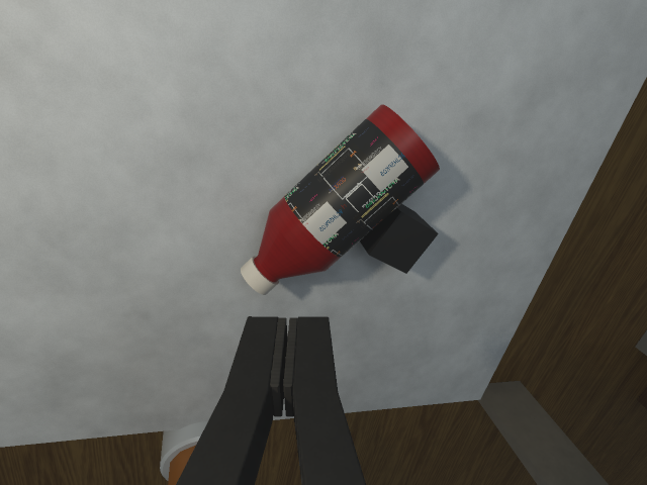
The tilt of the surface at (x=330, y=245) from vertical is 85 degrees.
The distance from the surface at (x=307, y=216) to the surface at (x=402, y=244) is 0.093 m.
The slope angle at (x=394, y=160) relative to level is 22 degrees.
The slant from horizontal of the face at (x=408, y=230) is 0 degrees.
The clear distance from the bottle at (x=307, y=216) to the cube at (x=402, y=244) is 0.005 m.
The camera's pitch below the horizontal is 57 degrees.
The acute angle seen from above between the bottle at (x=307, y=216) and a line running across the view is 41 degrees.
